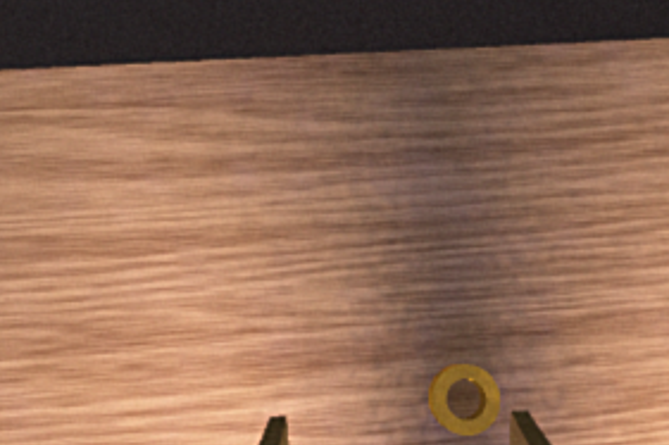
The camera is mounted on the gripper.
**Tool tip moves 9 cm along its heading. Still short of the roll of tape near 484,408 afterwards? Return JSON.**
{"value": true}

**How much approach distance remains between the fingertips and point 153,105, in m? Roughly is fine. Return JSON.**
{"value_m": 0.34}

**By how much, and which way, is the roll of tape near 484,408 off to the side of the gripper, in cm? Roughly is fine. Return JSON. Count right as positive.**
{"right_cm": 9}

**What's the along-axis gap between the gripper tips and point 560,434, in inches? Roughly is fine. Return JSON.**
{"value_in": 9}

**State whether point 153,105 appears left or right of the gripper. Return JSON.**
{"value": "left"}

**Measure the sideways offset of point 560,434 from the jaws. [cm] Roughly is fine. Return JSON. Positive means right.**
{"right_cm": 15}

